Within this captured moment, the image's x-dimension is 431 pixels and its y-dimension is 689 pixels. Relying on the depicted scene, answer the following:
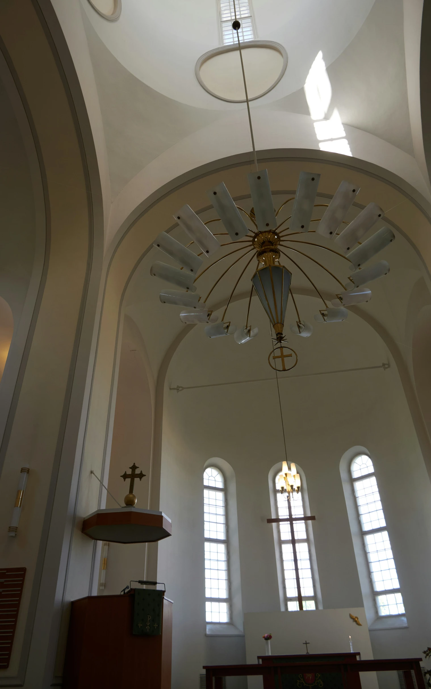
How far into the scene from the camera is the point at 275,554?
384 inches

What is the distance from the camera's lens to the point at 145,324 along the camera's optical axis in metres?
8.72

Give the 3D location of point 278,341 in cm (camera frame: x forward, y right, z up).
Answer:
(461, 58, 2)

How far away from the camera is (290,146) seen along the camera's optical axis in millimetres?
6621

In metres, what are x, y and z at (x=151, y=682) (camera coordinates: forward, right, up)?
(4.12, -0.53, -2.80)

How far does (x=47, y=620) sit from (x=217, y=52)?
767cm

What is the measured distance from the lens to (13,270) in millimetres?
6316

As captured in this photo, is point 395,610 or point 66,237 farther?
point 395,610

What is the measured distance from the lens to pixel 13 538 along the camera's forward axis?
444 centimetres

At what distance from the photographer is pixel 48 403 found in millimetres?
5188

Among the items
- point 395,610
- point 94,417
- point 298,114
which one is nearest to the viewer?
point 94,417

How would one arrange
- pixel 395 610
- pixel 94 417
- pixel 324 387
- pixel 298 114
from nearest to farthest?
pixel 94 417, pixel 298 114, pixel 395 610, pixel 324 387

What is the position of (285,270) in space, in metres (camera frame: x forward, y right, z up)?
(4.62, 0.65, 0.68)

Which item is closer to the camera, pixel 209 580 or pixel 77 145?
pixel 77 145

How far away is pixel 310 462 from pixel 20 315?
22.6 ft

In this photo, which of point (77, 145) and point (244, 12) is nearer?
point (77, 145)

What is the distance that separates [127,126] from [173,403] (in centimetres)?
521

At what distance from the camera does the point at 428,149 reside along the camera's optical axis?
5.97 m

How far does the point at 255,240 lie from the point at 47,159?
2822 millimetres

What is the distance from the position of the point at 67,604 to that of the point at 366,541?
691 centimetres

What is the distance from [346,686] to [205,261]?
21.0 ft

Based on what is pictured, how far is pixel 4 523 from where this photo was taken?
14.7ft

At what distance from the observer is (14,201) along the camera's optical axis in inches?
243
